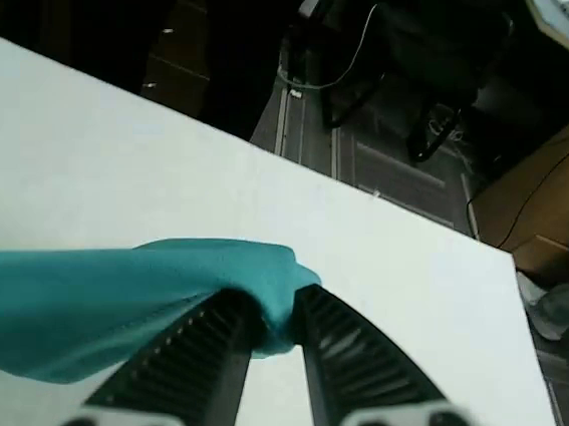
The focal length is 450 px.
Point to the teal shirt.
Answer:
[103,301]

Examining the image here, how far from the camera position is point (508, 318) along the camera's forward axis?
1.767 ft

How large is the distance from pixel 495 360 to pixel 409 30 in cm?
144.4

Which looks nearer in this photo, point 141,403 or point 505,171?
point 141,403

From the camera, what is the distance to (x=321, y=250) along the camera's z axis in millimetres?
468

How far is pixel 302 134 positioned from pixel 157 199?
1.28 metres

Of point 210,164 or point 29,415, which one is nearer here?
point 29,415

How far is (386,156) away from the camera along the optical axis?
1.82 m

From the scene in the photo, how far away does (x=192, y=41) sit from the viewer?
50.01 inches

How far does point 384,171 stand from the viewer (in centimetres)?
176.1

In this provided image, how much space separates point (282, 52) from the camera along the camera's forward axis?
189.7cm

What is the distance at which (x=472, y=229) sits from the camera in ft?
5.97

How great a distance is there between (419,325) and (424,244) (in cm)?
11.6

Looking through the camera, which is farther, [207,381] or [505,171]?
[505,171]

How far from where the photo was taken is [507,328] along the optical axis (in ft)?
1.73

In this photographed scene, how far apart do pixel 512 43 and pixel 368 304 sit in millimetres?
1596

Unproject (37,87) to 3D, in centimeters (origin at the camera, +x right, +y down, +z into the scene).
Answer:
(-22.5, -11.4, 42.6)

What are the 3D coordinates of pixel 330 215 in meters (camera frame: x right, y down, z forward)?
(0.052, 0.002, 0.502)
